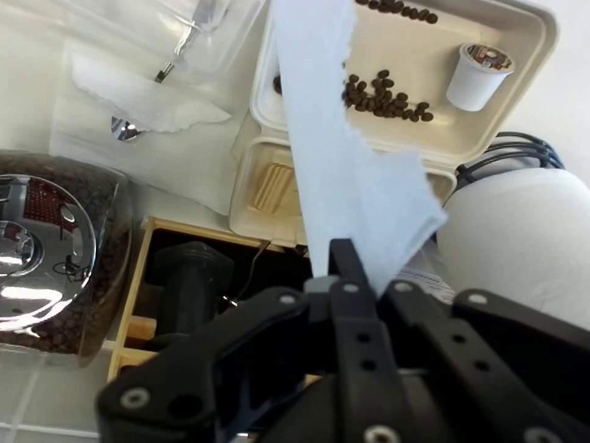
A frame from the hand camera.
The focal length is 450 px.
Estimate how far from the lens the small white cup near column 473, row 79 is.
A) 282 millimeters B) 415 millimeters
B)
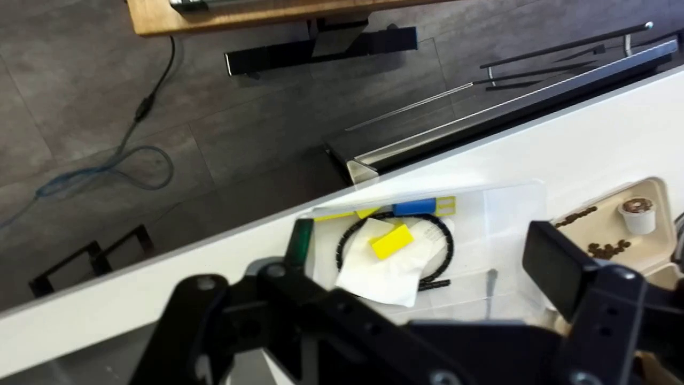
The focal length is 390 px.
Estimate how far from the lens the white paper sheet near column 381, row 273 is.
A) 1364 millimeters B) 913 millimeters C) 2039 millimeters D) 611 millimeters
D)
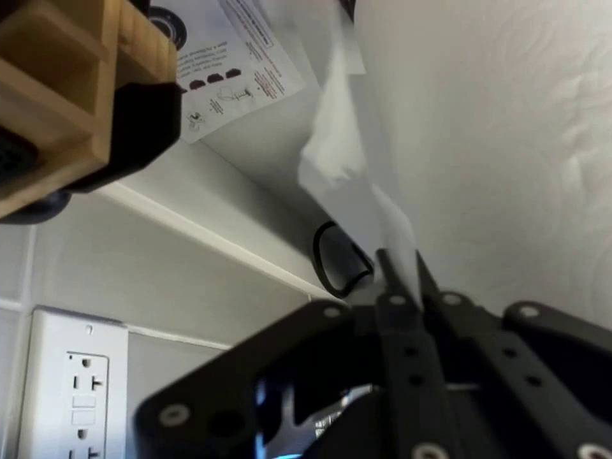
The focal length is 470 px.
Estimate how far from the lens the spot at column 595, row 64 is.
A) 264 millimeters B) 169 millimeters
B)
